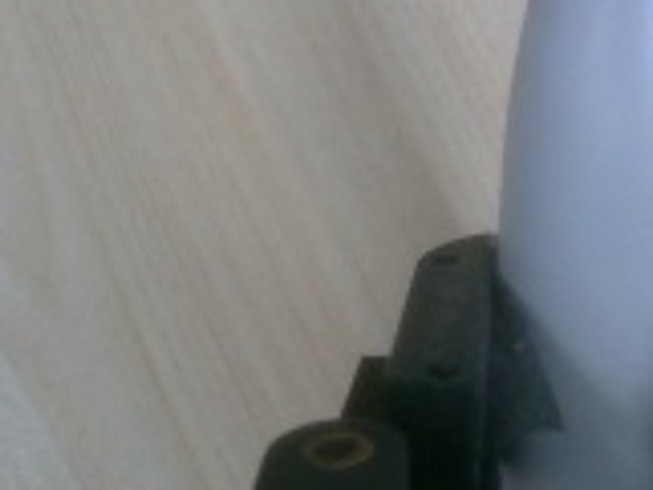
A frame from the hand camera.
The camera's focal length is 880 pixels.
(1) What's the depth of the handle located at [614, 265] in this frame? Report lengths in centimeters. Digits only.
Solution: 8.2
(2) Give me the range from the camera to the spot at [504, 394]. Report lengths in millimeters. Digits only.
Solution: 87
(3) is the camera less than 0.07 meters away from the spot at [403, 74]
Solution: no
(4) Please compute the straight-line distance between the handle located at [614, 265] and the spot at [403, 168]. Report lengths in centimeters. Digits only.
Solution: 9.0
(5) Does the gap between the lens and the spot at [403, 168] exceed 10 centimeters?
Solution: yes
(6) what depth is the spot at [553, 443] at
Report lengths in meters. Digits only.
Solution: 0.088
